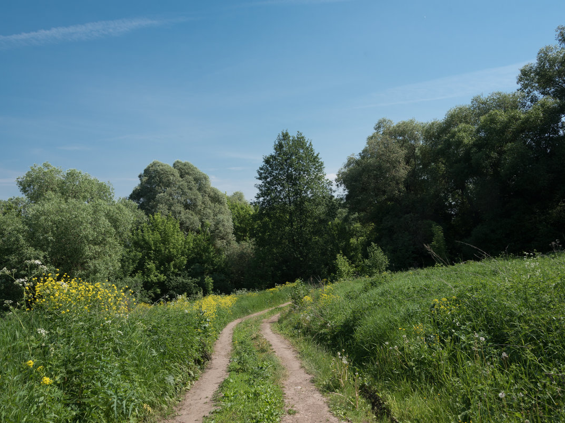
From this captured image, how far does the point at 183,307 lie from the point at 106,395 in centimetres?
665

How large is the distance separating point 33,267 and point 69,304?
2377 mm

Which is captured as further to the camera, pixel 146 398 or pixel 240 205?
pixel 240 205

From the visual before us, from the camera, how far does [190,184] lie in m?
40.7

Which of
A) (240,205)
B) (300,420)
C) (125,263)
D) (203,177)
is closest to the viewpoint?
(300,420)

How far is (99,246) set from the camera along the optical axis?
24398mm

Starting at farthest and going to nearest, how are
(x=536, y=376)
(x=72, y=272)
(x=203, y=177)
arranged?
(x=203, y=177)
(x=72, y=272)
(x=536, y=376)

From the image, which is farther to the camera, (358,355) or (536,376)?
(358,355)

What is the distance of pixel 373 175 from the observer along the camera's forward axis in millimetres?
31597

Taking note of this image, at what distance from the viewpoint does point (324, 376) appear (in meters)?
6.98

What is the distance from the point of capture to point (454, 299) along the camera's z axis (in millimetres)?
6511

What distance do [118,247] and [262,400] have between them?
82.8 feet

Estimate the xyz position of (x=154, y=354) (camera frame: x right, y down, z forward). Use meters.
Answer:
(-2.63, 2.95, 6.38)

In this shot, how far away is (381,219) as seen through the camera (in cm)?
3296

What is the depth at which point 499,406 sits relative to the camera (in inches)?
154

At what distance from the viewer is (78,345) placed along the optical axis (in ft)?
15.0

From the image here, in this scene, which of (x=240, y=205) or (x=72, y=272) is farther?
(x=240, y=205)

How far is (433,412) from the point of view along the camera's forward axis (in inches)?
177

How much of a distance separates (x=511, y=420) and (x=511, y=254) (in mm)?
12674

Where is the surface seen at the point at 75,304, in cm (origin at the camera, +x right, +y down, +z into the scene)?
(-367, 165, 549)

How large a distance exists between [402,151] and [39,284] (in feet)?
104

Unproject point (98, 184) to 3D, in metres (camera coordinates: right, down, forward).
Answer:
(-18.15, -2.71, 30.39)

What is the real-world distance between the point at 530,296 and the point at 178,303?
33.9ft
